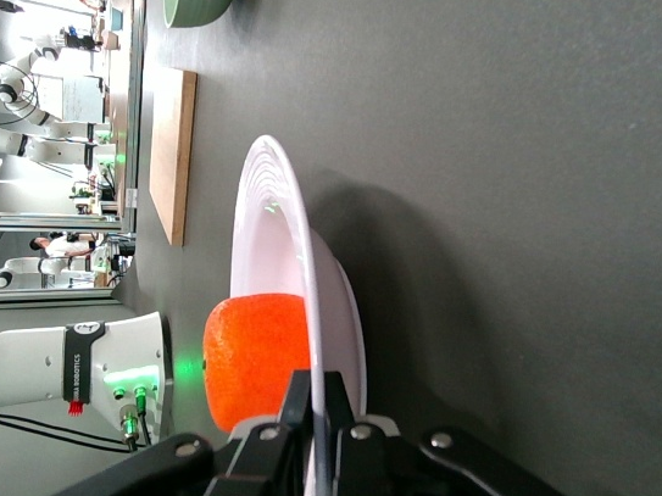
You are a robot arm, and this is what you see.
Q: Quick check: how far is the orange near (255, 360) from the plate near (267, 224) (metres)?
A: roughly 0.083 meters
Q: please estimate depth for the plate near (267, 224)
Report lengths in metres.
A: roughly 0.253 meters
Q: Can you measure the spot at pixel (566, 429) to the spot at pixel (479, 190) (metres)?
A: roughly 0.077 meters
